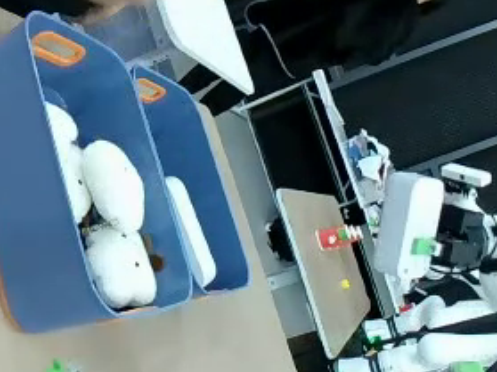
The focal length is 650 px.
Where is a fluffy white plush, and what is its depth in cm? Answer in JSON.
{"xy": [114, 182], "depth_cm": 60.5}
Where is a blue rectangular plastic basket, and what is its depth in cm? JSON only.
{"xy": [27, 164], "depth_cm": 49.9}
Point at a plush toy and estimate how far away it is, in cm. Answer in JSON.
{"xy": [118, 260], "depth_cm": 62.3}
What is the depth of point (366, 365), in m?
2.316
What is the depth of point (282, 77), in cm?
352.2
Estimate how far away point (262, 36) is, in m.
3.372
